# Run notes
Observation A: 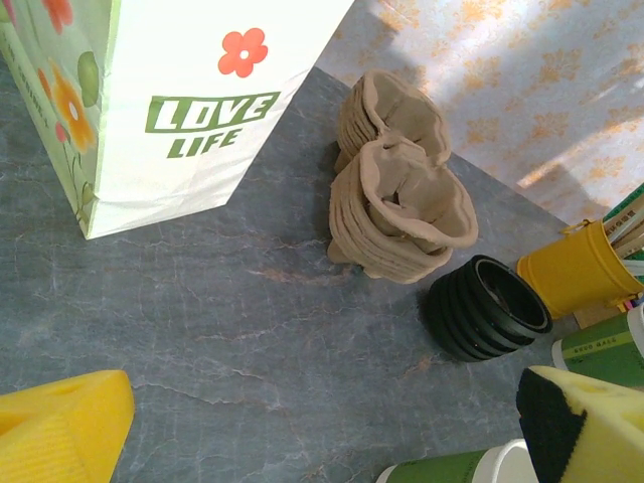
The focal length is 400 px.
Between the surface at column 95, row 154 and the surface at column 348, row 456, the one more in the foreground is the surface at column 95, row 154.
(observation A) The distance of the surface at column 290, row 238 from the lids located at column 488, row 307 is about 179 millimetres.
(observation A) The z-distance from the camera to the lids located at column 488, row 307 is 331 millimetres.
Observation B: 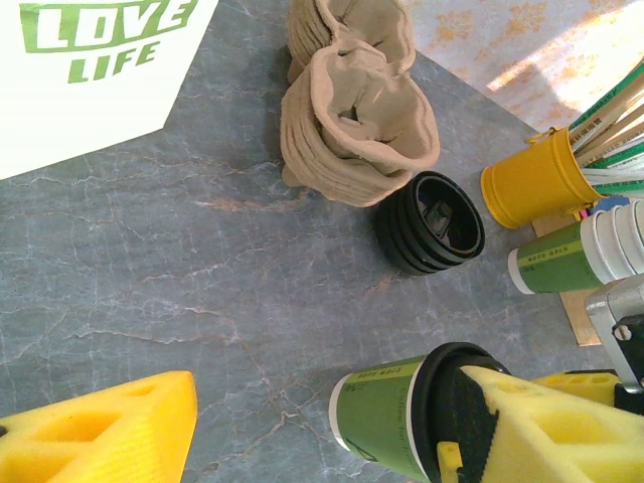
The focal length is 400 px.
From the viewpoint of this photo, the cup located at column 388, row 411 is 242 millimetres away.
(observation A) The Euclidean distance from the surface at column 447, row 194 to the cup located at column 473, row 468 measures 213 millimetres.
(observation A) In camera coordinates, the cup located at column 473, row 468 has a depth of 216 millimetres.
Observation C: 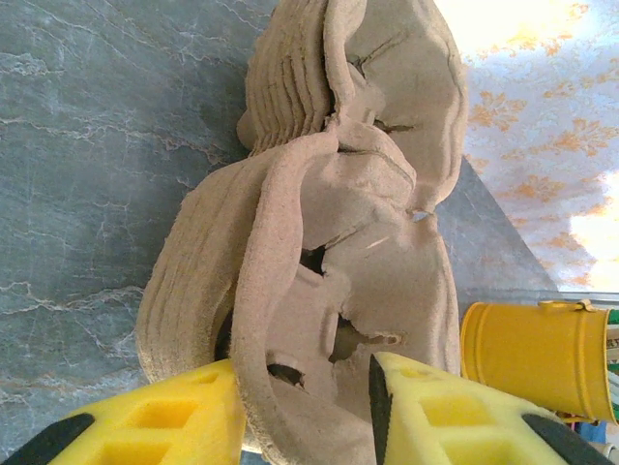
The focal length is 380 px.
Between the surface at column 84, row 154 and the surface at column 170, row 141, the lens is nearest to the surface at column 84, row 154.
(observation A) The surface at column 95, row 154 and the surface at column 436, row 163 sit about 287 millimetres from each other.
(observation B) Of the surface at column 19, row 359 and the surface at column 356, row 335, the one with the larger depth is the surface at column 356, row 335.
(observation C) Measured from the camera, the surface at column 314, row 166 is 126 millimetres away.
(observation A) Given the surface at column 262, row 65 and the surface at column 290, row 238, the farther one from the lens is the surface at column 290, row 238.
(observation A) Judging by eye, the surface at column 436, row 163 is 373 millimetres from the camera.
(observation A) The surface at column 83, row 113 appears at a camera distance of 186 millimetres.
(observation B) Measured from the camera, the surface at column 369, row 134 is 332 millimetres away.
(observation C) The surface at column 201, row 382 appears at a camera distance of 77 millimetres.
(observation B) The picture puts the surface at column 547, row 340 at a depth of 505 millimetres.
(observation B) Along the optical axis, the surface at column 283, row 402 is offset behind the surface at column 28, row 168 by 52 millimetres.
